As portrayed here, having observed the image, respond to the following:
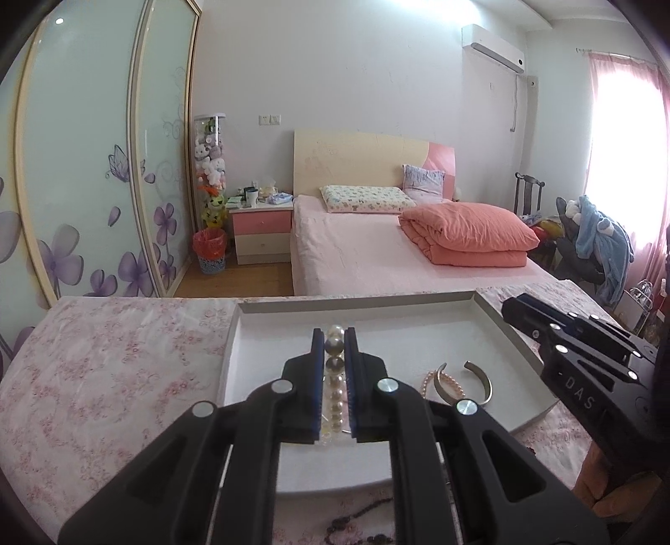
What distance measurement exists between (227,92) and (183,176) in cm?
76.8

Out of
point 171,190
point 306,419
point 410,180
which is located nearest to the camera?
point 306,419

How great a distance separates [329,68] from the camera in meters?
1.590

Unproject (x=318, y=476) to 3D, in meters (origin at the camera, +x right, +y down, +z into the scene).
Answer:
(-0.011, 0.152, 0.149)

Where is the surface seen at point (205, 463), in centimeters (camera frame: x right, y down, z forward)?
(-3.3, 4.9, 4.7)

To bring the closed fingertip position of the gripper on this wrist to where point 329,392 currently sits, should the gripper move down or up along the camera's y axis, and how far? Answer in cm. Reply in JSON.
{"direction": "down", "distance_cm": 2.2}

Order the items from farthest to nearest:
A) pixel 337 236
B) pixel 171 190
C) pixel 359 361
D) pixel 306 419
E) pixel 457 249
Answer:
pixel 171 190 → pixel 337 236 → pixel 457 249 → pixel 359 361 → pixel 306 419

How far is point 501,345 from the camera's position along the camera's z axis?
0.271 m

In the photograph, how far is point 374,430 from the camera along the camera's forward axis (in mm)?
65

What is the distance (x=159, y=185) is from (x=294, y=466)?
5.586 ft

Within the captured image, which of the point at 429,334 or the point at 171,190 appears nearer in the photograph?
the point at 429,334

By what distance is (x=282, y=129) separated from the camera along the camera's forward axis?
179.3 centimetres

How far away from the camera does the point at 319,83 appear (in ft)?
5.409

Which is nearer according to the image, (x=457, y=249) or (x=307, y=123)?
(x=457, y=249)

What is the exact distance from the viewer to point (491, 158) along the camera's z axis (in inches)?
86.68

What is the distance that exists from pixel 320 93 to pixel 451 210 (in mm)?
1412

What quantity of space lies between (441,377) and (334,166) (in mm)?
1966

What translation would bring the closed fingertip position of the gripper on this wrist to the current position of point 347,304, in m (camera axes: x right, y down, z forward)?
(0.017, 0.002, 0.176)

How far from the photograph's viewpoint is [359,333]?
0.967 feet

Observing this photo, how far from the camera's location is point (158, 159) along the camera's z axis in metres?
1.222

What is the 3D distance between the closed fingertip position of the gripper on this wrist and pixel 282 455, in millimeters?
119

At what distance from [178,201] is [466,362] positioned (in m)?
1.995

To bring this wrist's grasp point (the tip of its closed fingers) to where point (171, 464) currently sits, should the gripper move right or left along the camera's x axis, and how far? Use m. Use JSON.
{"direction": "left", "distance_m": 0.043}

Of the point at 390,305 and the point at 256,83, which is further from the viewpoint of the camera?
the point at 256,83

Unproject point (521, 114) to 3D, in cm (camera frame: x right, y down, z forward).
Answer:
(218.7, -186.0, 195.6)

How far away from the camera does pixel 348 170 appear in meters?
1.978

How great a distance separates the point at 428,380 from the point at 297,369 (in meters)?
0.195
